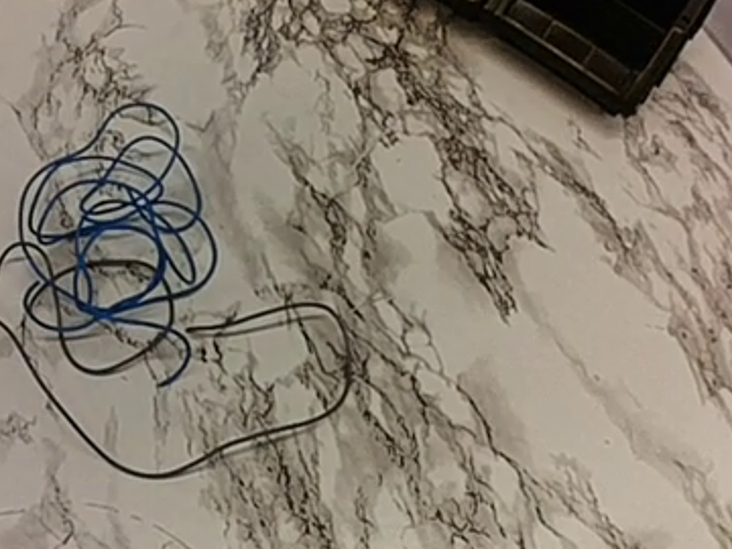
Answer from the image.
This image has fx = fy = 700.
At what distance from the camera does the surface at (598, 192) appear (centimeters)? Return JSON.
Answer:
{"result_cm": 41.1}
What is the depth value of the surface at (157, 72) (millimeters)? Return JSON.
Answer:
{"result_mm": 396}
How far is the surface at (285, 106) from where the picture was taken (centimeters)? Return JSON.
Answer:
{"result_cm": 39.8}
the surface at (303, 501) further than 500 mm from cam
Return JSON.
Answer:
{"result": false}
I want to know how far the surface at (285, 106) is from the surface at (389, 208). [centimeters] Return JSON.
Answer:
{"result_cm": 8.9}
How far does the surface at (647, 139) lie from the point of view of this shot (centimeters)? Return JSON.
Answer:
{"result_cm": 45.0}
